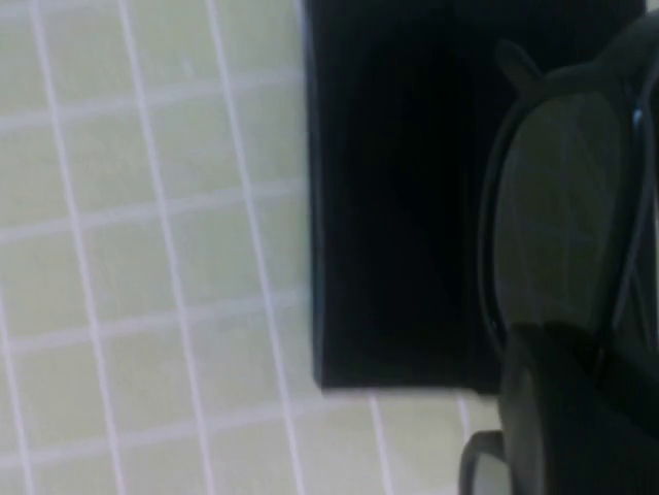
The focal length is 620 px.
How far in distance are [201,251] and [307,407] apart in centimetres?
8.7

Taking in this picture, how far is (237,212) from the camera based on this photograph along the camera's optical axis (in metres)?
0.292

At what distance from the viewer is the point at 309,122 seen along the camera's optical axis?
27.8cm

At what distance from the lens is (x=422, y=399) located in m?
0.284

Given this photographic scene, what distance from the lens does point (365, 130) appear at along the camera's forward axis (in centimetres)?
26.3

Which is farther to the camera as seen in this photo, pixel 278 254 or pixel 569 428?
pixel 278 254

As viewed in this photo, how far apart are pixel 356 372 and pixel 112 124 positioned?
160 millimetres

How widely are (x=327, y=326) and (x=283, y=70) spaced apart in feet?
0.412

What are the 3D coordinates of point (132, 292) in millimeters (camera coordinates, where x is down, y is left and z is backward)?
(14, 89, -287)

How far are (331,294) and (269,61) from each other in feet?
0.390

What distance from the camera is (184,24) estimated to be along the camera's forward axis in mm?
296

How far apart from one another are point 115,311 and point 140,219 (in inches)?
1.72

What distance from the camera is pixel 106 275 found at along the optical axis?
287 mm

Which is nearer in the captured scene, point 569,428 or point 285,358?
point 569,428

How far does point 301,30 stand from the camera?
0.299 meters

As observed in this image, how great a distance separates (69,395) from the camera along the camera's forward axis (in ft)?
0.918

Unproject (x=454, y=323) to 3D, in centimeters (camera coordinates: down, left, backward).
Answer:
(2.6, -5.3, -25.9)

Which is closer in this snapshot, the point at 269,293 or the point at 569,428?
the point at 569,428

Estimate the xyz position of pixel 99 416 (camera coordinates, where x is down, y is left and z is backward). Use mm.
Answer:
(69, 101, -280)

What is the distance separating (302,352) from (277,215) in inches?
2.56

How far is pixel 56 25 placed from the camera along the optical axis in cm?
29.3
